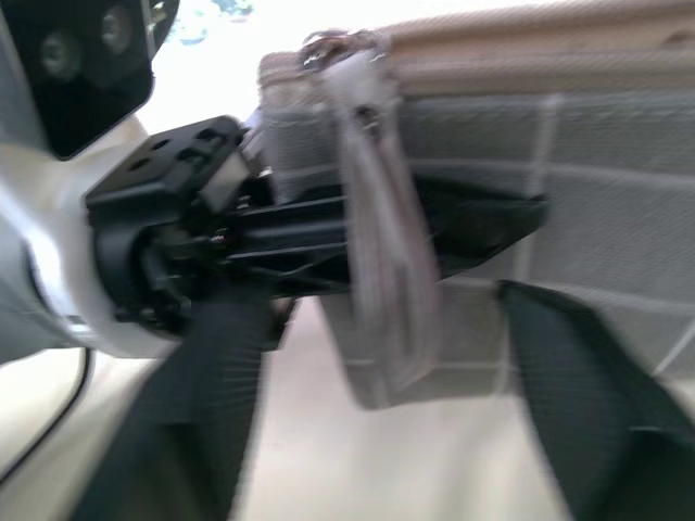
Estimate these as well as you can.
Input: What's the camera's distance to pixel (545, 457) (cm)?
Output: 7.8 cm
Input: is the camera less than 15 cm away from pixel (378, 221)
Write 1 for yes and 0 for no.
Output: 1
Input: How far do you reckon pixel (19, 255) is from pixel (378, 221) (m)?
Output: 0.095 m
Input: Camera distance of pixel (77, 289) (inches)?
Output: 4.1 in
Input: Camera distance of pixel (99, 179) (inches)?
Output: 4.1 in
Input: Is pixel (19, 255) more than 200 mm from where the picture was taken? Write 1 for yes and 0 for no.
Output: 0
